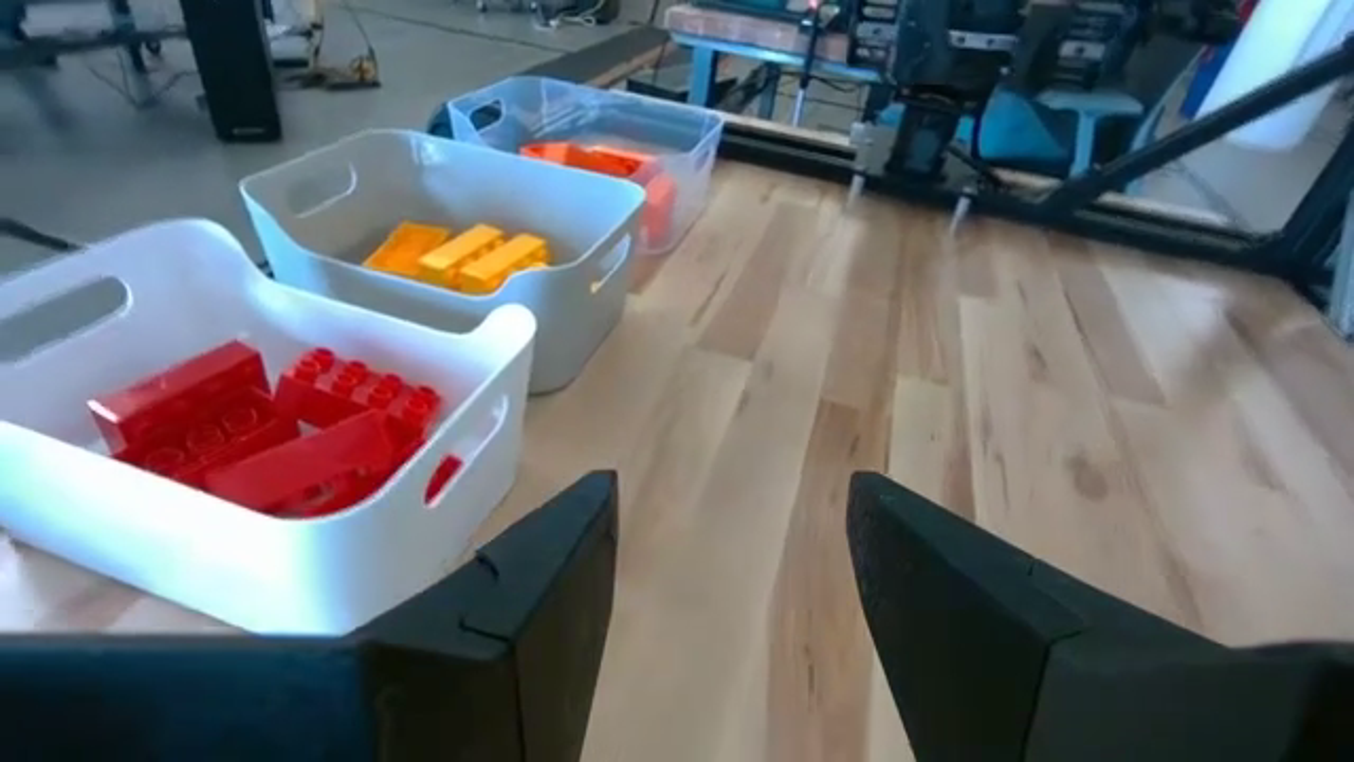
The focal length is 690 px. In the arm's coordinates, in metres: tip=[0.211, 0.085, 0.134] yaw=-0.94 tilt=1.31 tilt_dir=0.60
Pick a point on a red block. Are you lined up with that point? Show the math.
Red block: pixel (142, 411)
Spot straight below the gripper: below the picture
Error right in the picture ≈ -0.217 m
Error up in the picture ≈ 0.140 m
Picture right, in the arm's axes = (cos(yaw), sin(yaw)) = (cos(-0.94), sin(-0.94)) = (0.590, -0.808)
Picture up, in the arm's axes = (-sin(yaw), cos(yaw)) = (0.808, 0.590)
Move = error right × picture right + error up × picture up = -0.217 × (0.590, -0.808) + 0.140 × (0.808, 0.590) = (-0.015, 0.258) m
Goal = tip + move = (0.211, 0.085) + (-0.015, 0.258) = (0.196, 0.343) m
Length of the move = √((-0.015)² + 0.258²) = 0.258 m
Lined up (within 0.02 m)? 0.258 ≥ 0.02, so no
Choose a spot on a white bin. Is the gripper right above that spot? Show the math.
White bin: pixel (284, 574)
Spot straight below the gripper: below the picture
Error right in the picture ≈ -0.121 m
Error up in the picture ≈ 0.058 m
Picture right, in the arm's axes = (cos(yaw), sin(yaw)) = (cos(-0.94), sin(-0.94)) = (0.590, -0.808)
Picture up, in the arm's axes = (-sin(yaw), cos(yaw)) = (0.808, 0.590)
Move = error right × picture right + error up × picture up = -0.121 × (0.590, -0.808) + 0.058 × (0.808, 0.590) = (-0.025, 0.132) m
Goal = tip + move = (0.211, 0.085) + (-0.025, 0.132) = (0.186, 0.217) m
Length of the move = √((-0.025)² + 0.132²) = 0.134 m
Lined up (within 0.02 m)? 0.134 ≥ 0.02, so no
